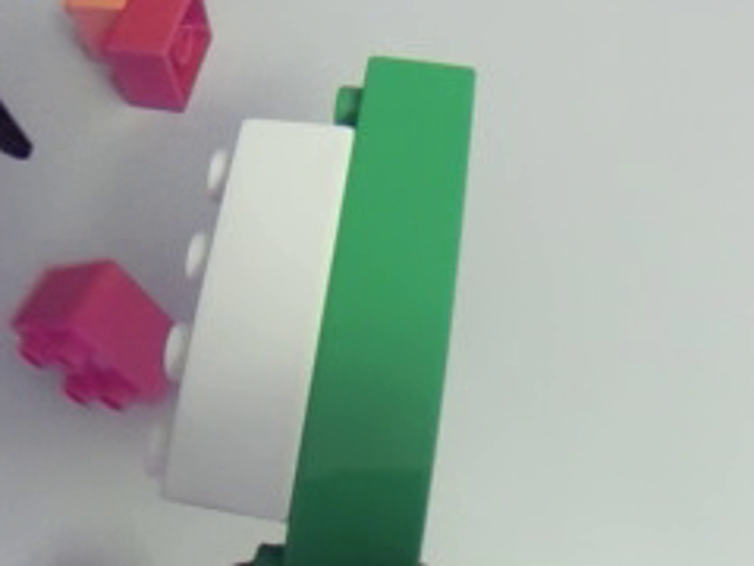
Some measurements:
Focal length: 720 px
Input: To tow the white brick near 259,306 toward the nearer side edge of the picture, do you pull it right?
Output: No
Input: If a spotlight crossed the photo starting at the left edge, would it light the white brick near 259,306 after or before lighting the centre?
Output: Before
